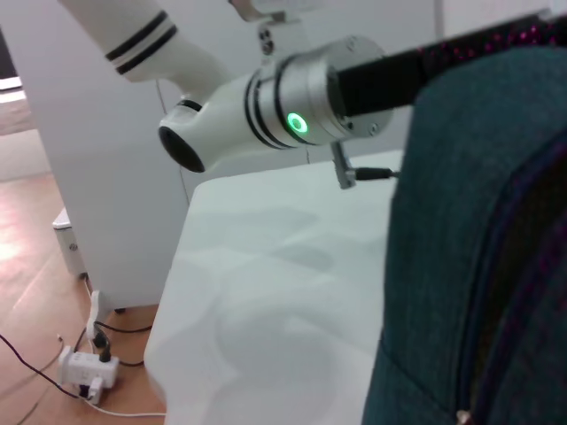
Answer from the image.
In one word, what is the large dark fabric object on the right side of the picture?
Bag
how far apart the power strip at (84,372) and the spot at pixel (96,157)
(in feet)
approximately 2.2 ft
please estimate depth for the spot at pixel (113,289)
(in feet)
approximately 6.5 ft
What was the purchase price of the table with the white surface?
The price of the table cannot be determined from the photo.
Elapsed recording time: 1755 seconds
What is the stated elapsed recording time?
1755 seconds
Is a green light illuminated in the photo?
Yes, it is.
